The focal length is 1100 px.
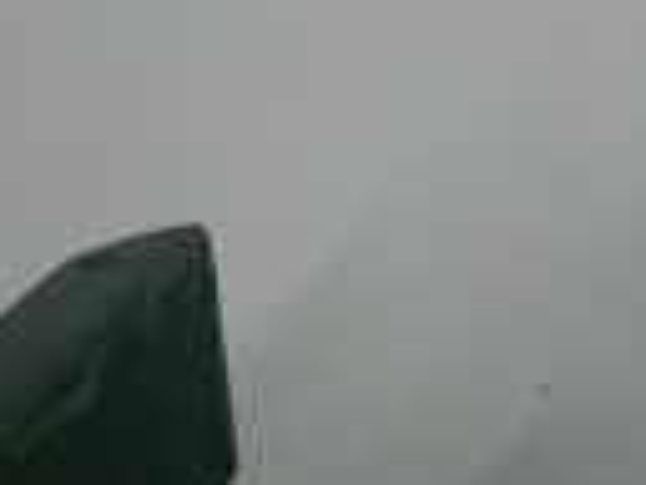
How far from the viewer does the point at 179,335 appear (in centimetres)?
9.6

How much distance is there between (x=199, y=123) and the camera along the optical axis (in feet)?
0.542

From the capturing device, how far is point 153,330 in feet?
0.302

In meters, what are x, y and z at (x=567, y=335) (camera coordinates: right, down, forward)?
(0.030, 0.011, 0.130)

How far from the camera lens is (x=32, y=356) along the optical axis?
83 mm

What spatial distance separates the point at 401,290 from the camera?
14.0 centimetres

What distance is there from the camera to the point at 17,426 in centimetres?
7.5

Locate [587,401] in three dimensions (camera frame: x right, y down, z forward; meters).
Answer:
(0.031, 0.018, 0.124)

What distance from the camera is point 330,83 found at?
0.163 metres

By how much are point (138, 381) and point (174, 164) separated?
0.076m

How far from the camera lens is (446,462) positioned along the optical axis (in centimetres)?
12.5

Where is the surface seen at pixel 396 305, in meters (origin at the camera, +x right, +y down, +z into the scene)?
(0.010, 0.008, 0.139)

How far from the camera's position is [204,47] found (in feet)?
0.571

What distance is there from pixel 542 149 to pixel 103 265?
0.223 feet
